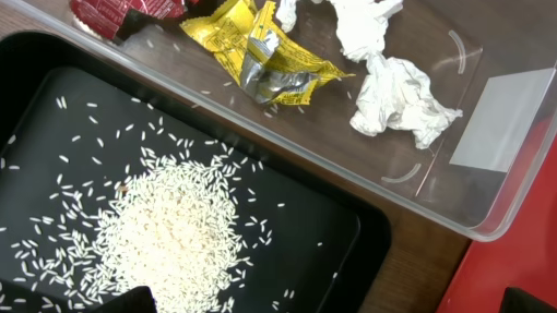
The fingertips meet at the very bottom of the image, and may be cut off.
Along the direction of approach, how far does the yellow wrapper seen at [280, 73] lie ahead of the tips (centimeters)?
17.7 centimeters
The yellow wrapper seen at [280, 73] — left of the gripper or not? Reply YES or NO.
YES
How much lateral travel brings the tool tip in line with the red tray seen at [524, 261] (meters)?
Right by 0.195 meters
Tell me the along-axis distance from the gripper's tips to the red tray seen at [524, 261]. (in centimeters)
21.1 centimeters
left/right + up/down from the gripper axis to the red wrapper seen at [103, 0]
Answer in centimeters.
Left by 13.9 centimeters, then up by 7.7 centimeters
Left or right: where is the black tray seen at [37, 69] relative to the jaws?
Left
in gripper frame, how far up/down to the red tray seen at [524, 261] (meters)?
Down by 0.157 meters
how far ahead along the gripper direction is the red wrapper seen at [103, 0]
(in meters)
0.170 meters
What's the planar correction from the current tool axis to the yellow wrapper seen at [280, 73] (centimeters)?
Left by 3.4 centimeters, then up by 3.1 centimeters
